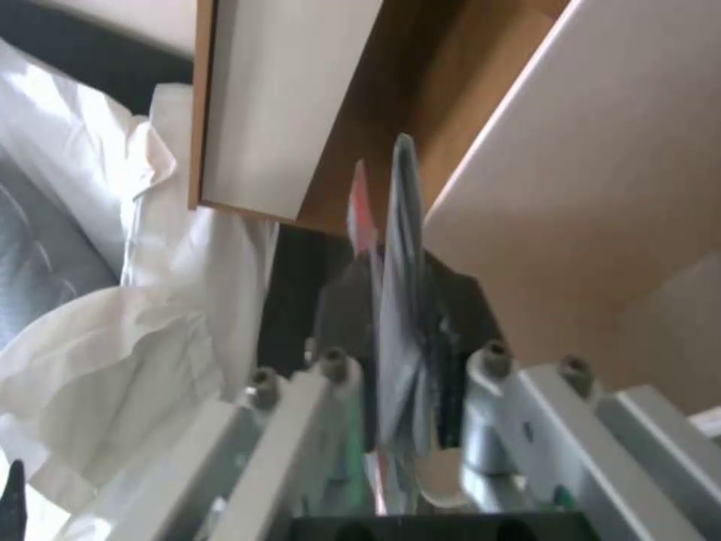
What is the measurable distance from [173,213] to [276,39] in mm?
352

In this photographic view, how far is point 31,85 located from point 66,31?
0.341 feet

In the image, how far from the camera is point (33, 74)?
61.6 centimetres

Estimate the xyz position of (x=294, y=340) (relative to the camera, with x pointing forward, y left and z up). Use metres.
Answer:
(0.657, 0.120, -0.094)

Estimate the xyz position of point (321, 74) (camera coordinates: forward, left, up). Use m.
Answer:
(0.409, 0.044, 0.165)

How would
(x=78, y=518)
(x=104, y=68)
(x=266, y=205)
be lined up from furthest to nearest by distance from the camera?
(x=104, y=68) > (x=266, y=205) > (x=78, y=518)

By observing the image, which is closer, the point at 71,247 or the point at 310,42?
the point at 310,42

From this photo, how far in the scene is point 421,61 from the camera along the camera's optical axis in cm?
68.5

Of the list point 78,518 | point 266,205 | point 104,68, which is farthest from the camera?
point 104,68

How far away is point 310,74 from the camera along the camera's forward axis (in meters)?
0.407

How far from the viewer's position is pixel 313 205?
645mm

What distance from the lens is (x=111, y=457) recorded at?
0.409 meters

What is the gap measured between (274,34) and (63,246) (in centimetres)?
52.1

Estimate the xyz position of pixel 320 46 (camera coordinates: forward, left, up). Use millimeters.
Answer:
(384, 43, 177)

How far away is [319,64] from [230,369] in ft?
1.172

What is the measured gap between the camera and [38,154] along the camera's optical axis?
0.637 meters

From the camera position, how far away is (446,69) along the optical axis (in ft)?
2.021

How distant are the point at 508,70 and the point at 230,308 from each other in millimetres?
487

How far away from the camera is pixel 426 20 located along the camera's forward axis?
67.6cm

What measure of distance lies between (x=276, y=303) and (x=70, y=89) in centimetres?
45.5

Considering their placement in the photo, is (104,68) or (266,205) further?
(104,68)

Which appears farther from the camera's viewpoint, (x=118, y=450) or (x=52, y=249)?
(x=52, y=249)

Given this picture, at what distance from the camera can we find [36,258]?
1.942 ft
